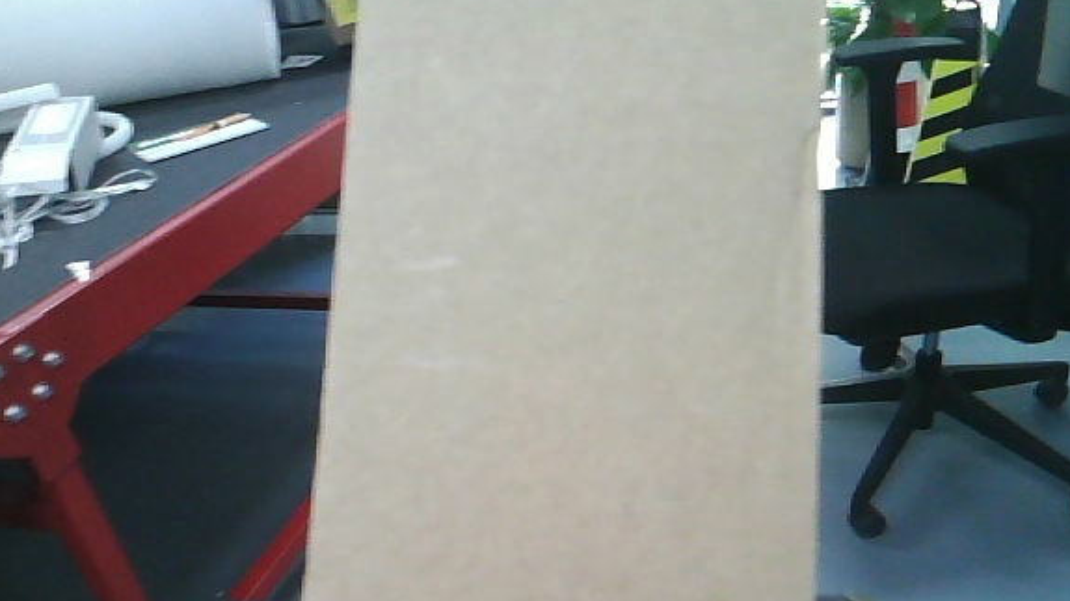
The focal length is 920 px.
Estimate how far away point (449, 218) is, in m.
0.089
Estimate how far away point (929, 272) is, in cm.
147.2
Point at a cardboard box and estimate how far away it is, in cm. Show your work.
Pixel: (564, 441)
Opposite edges: (321, 435), (818, 442)
Size in the image = sqrt((818 - 321)**2 + (442 - 435)**2) = 497 px
True size ~ 4.6 cm
Distance = focal length * true size / size in the image = 920 * 4.6 / 497 = 8.5 cm
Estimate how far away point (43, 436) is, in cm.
101.2
